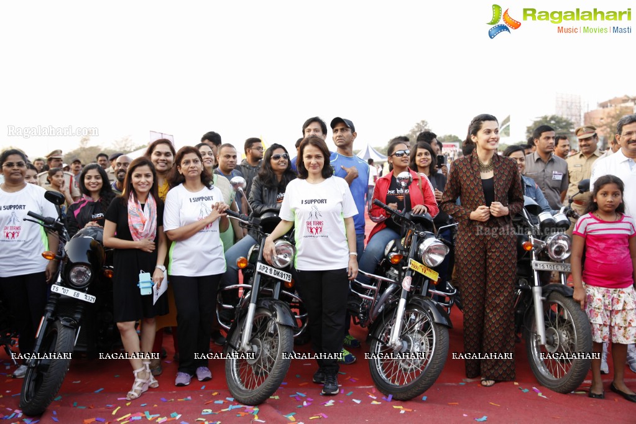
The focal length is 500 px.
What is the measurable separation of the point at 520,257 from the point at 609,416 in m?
1.36

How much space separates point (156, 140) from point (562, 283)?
3739 mm

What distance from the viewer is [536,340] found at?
3975mm

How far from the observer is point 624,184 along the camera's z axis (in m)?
4.25

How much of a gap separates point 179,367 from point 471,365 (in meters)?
2.43

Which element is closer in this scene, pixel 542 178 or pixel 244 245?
pixel 244 245

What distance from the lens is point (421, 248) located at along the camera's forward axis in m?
3.91

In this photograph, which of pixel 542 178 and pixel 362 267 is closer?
pixel 362 267

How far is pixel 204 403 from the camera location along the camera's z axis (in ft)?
12.0

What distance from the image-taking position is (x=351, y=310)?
439 cm

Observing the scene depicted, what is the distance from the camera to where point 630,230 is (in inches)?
154

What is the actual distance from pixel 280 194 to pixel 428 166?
2.01 meters

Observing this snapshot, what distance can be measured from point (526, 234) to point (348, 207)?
5.03ft

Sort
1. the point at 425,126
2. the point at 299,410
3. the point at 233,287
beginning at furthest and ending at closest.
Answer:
1. the point at 425,126
2. the point at 233,287
3. the point at 299,410

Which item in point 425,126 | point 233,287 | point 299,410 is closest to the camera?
point 299,410

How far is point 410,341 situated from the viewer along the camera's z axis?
381 centimetres

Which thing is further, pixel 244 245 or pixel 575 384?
pixel 244 245

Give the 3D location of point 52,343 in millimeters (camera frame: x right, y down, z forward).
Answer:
(-1955, 968, 3676)

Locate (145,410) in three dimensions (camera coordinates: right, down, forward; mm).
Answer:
(-1229, 1417, 3561)

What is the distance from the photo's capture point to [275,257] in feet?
12.7

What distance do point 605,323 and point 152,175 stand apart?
12.4ft

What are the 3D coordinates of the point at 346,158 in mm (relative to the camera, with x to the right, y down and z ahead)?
(296, -556, 5164)

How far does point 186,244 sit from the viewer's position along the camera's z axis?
401 cm
